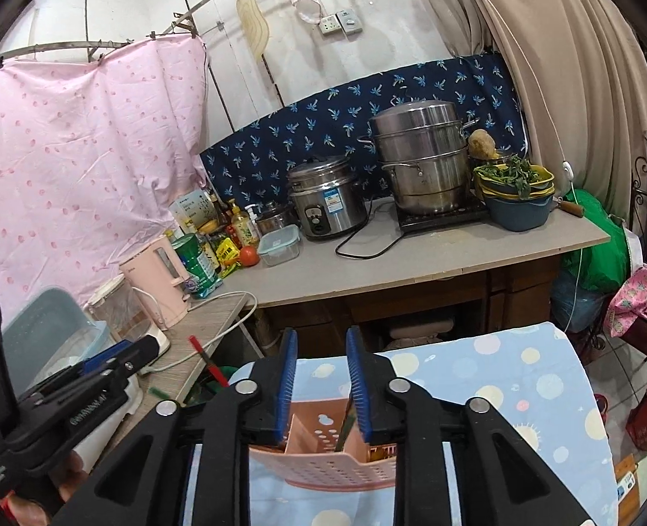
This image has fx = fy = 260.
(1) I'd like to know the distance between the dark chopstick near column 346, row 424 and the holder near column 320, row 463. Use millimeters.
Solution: About 55 mm, straight-line.
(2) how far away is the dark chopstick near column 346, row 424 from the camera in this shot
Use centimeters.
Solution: The camera is 20.2 cm from the dark chopstick near column 346, row 424.
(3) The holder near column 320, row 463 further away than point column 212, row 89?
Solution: no
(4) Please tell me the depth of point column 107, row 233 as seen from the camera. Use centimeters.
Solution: I'd say 65.2 cm.
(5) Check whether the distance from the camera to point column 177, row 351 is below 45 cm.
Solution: no
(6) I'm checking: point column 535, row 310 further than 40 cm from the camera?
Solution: yes
